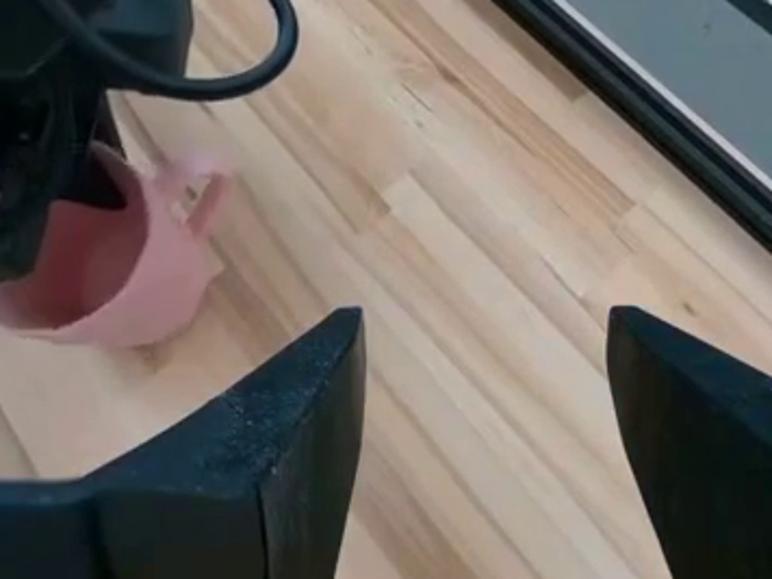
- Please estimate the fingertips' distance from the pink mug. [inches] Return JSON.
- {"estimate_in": 12.1}
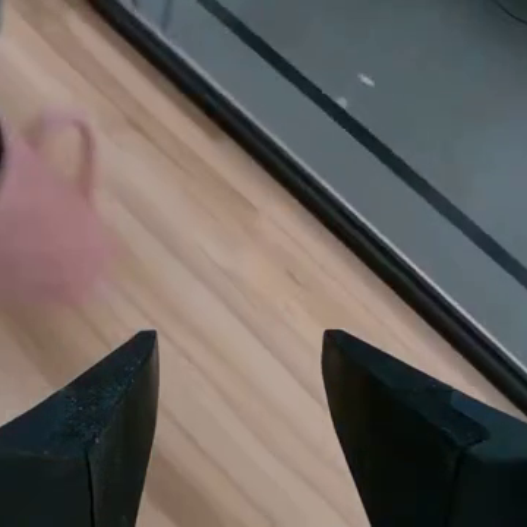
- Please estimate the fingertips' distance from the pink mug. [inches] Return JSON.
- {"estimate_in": 6.4}
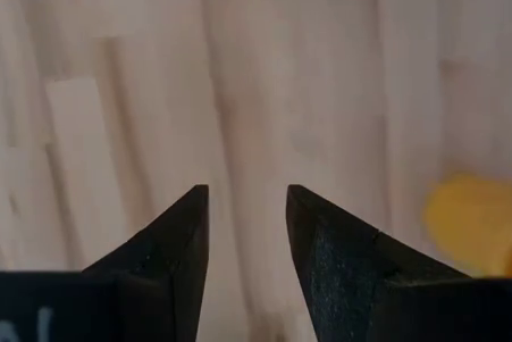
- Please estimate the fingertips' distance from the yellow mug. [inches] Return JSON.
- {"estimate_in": 8.2}
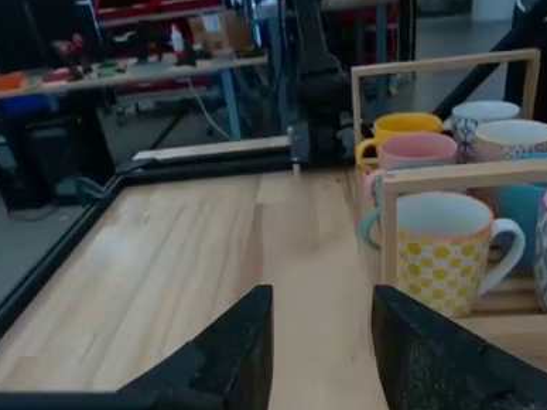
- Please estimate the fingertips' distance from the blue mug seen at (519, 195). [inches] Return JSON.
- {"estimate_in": 15.4}
